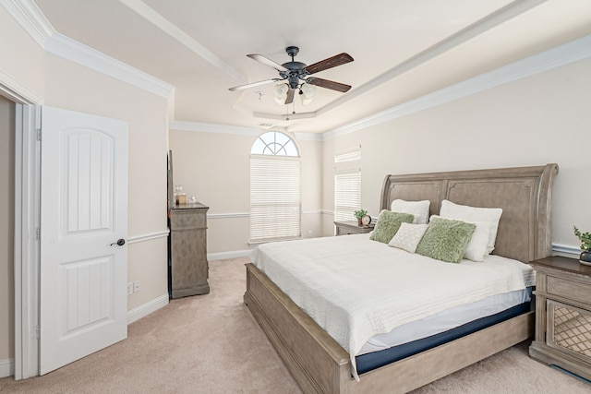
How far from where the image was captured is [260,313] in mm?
2904

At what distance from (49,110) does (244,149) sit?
12.1 feet

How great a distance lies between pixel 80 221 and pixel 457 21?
3556 millimetres

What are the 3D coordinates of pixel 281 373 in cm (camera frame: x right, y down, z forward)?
(-11, 136, 217)

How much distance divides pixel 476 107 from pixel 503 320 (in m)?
2.33

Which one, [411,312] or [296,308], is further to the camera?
[296,308]

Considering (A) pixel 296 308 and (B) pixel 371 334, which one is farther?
(A) pixel 296 308

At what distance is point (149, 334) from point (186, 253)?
113 cm

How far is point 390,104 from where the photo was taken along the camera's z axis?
14.0 feet

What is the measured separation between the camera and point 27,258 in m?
2.14

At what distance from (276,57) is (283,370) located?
2.93 meters

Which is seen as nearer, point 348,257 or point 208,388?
point 208,388

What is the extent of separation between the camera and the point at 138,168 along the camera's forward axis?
122 inches

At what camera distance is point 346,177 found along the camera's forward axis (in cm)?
575

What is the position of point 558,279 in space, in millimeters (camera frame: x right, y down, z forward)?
(2050, 641, 2199)

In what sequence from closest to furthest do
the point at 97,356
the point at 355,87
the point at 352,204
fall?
the point at 97,356
the point at 355,87
the point at 352,204

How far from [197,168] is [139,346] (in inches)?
134

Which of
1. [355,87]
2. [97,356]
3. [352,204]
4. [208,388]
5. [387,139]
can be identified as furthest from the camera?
[352,204]

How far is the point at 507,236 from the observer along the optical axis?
9.36 feet

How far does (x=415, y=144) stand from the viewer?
162 inches

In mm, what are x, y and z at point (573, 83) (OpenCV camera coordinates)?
(2497, -1019, 2527)

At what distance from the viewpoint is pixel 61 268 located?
229 cm

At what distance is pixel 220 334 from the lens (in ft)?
9.05
